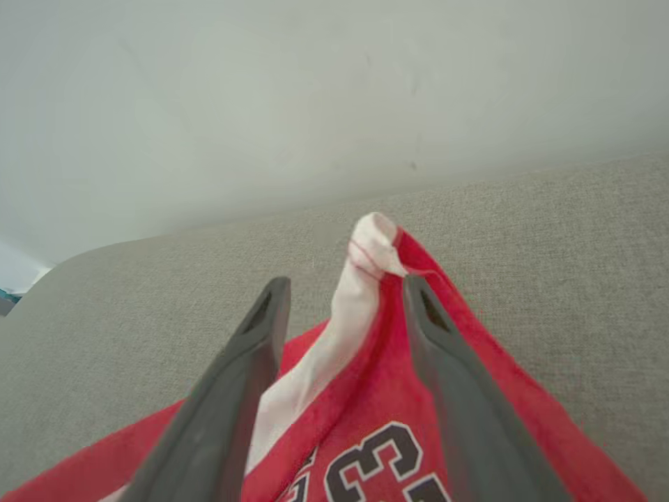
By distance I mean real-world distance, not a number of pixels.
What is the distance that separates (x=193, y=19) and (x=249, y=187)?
0.201 metres

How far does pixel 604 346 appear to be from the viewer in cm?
10.6

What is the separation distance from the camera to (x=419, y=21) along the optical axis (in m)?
0.291

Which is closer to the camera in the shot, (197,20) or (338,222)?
(338,222)

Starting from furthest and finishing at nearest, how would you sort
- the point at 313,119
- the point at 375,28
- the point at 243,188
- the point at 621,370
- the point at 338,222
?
the point at 243,188, the point at 313,119, the point at 375,28, the point at 338,222, the point at 621,370

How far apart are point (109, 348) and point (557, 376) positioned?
296 mm

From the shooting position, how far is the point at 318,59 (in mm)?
339

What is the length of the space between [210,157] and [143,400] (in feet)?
1.139

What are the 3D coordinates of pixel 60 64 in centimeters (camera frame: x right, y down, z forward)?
(-32.3, -21.9, 42.5)

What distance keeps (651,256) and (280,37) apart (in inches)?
13.33

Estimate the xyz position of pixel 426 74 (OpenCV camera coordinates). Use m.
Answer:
(0.084, -0.162, 0.322)

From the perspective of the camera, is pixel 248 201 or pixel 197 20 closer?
pixel 197 20

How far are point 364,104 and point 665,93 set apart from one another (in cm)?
26.6

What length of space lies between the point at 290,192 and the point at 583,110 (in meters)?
0.344

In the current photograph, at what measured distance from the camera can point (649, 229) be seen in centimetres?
12.5

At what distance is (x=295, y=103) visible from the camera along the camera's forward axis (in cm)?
38.0

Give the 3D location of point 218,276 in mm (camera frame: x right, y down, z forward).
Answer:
(-86, 19, 259)

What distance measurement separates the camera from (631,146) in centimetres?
31.2

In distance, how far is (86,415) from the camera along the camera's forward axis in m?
0.225

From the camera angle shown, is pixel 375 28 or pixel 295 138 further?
pixel 295 138

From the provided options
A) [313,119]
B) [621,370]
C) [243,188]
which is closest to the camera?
[621,370]

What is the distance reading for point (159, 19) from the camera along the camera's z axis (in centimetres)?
35.2

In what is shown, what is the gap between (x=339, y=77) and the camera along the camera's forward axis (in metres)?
0.347
